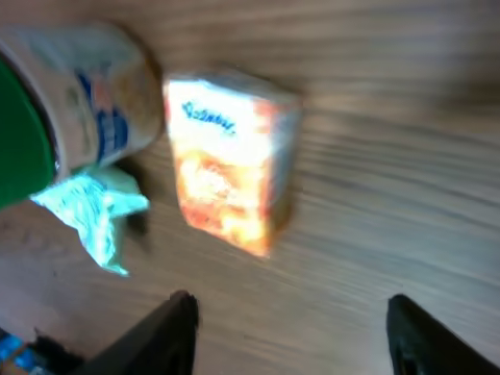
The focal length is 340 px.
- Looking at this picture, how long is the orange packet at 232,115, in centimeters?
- 7.6 cm
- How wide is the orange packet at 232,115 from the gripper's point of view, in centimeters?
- 5.2 cm
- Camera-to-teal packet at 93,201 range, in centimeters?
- 19.3 cm
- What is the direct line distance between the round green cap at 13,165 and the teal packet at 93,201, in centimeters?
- 7.7 cm
